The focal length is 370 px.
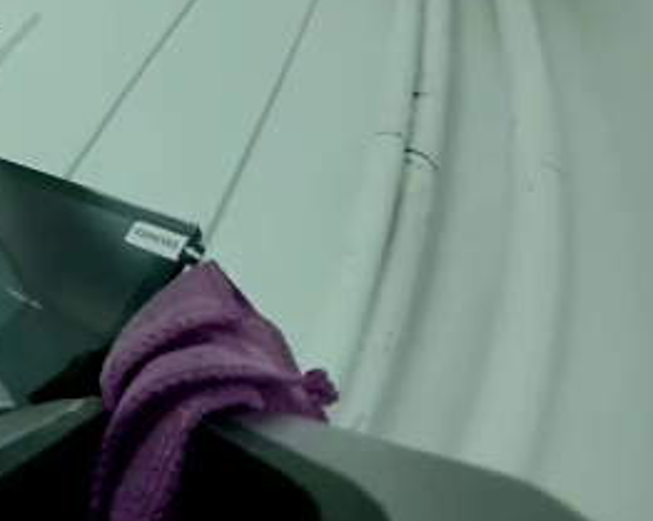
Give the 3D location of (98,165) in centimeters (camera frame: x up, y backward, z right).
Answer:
(17.2, -58.5, -40.3)

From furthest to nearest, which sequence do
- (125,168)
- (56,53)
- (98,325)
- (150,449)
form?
(56,53) > (125,168) > (98,325) > (150,449)

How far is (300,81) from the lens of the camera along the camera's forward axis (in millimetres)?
710

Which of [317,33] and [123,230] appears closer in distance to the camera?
[123,230]

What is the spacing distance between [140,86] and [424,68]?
0.554 m

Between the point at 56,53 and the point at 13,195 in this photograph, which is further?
the point at 56,53

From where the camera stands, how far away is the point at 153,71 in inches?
27.16

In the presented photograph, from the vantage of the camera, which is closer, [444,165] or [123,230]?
[123,230]

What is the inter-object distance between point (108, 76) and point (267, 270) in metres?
0.578

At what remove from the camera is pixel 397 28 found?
666 mm

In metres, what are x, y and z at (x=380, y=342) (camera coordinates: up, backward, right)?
(-0.094, -0.471, 0.064)

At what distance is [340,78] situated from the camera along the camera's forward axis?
726 mm

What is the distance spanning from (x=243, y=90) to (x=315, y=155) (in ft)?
0.675

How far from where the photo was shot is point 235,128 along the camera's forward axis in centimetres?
64.8

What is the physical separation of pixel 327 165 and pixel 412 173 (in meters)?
0.149

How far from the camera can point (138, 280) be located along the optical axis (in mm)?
119

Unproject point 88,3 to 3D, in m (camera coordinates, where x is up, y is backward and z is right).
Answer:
(0.758, -0.783, -0.617)

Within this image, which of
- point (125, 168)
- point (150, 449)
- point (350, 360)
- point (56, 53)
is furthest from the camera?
point (56, 53)

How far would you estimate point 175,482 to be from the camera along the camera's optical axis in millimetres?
85

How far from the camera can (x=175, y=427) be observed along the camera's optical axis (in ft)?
0.287

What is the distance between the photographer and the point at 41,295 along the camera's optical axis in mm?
110

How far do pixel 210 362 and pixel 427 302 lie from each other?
506 mm

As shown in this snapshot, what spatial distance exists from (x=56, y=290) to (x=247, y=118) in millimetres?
615
